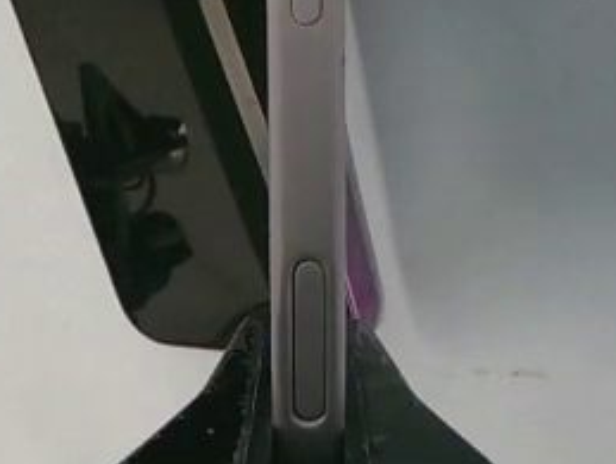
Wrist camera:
hey which is further back, the surface at (533, 170) or the surface at (72, 203)
The farther one is the surface at (72, 203).
hey which is further back, the surface at (379, 8) or the surface at (255, 212)
The farther one is the surface at (255, 212).
From the surface at (533, 170), how far is the surface at (500, 331)?
I get 36 mm.
Please report the distance between the lens and the surface at (262, 143).
It's 185 mm away.
